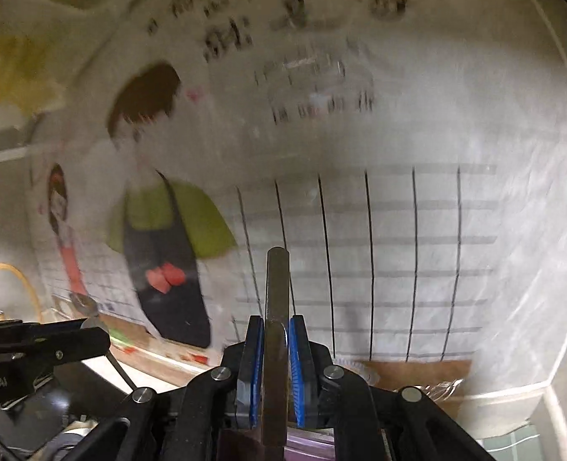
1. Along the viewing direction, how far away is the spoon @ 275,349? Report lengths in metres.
0.112 m
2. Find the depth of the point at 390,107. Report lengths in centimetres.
18.5 cm
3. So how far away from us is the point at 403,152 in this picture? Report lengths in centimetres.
19.0 cm
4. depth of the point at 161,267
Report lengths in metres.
0.323 m
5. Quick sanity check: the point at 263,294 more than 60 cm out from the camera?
no
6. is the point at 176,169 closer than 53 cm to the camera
yes
